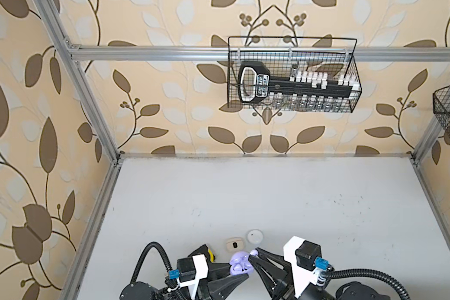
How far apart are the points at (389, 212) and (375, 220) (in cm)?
7.0
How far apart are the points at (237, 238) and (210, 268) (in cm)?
39.7
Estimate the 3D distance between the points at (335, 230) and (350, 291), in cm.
59.1
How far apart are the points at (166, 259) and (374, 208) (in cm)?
77.6
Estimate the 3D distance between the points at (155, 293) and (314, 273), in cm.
27.2
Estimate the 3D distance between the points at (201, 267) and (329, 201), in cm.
67.9
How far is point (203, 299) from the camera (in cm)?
56.1
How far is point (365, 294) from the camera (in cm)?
42.7
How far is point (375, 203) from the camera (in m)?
1.084
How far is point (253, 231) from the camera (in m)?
0.997
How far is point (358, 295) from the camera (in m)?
0.424
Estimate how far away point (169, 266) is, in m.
0.541
